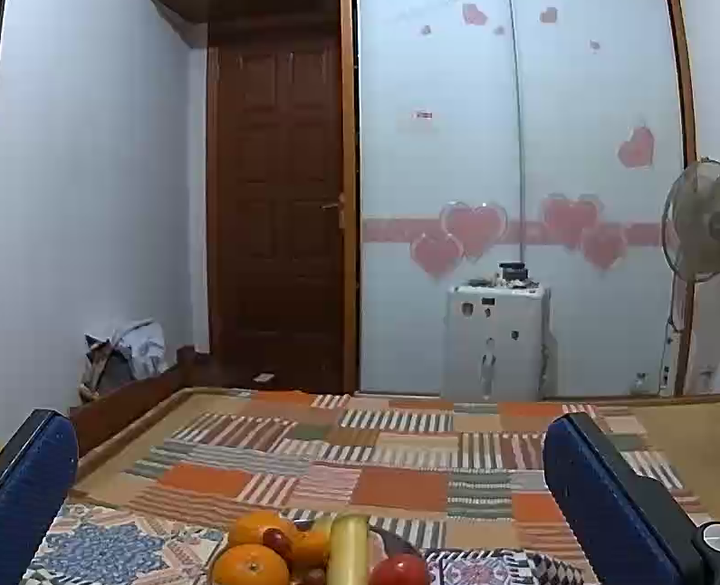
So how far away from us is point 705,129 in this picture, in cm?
Measured from the camera, point 705,129 is 198.2 centimeters away.
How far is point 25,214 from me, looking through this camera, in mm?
Seen from the camera, point 25,214 lies at a depth of 1677 millimeters.
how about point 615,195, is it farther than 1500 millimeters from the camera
Yes
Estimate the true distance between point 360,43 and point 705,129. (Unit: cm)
Straight-line distance, point 360,43 to point 705,129: 155.4 centimeters.
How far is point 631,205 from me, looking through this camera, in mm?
Looking through the camera, point 631,205 is about 2183 millimeters away.
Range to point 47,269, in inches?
Looking through the camera, point 47,269 is about 71.5 inches away.
